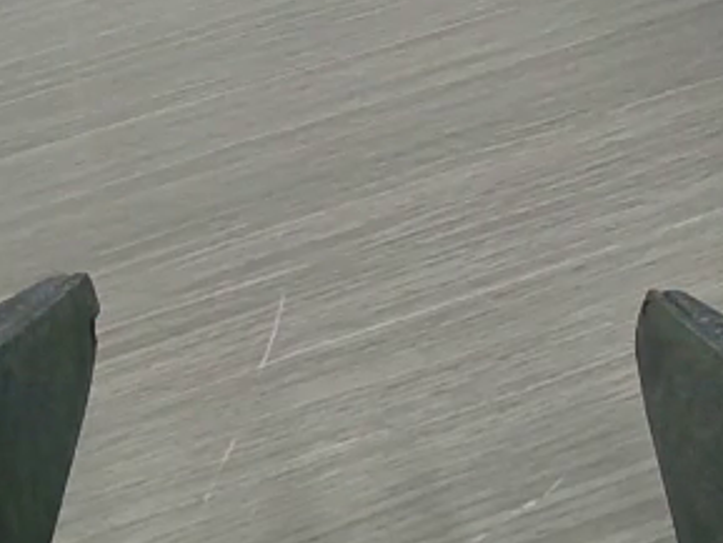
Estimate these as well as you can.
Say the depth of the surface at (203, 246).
337 mm.

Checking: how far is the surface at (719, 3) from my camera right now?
385 mm.

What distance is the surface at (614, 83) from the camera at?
363 mm.

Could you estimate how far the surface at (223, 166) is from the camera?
359 mm.

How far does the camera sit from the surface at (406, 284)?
318 mm.

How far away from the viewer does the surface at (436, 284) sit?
317 mm.

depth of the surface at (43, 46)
412 mm.

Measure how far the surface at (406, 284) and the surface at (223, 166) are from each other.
88 mm.

